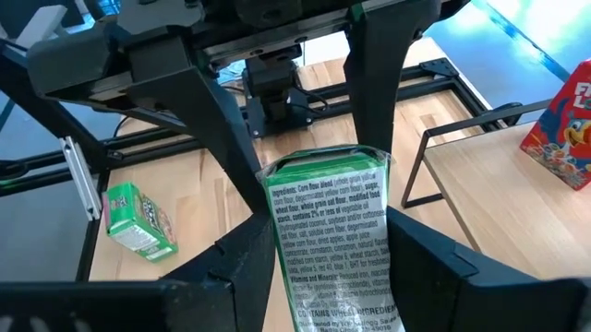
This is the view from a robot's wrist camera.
Operator: Relative position in the image: is the green cereal box seen at [138, 221] right or left of the red box seen at [557, 142]?
Robot: left
Operator: From the red box seen at [557, 142], is the green cereal box seen at [138, 221] down or up in the frame?
Robot: down
